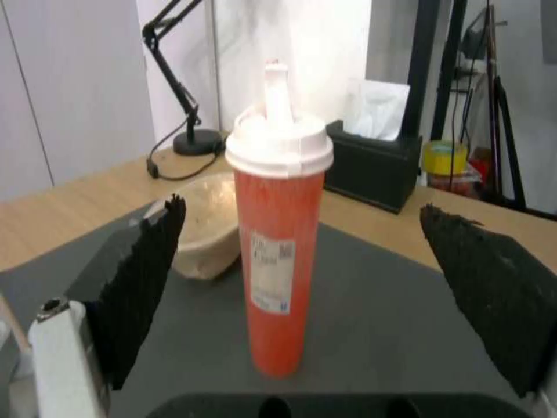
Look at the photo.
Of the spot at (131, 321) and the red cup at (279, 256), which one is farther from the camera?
the red cup at (279, 256)
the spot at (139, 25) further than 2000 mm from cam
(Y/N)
N
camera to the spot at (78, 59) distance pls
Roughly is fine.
98 cm
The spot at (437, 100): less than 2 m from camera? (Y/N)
Y
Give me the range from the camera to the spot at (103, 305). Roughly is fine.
7 cm
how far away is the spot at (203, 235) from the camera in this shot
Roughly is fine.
44 cm
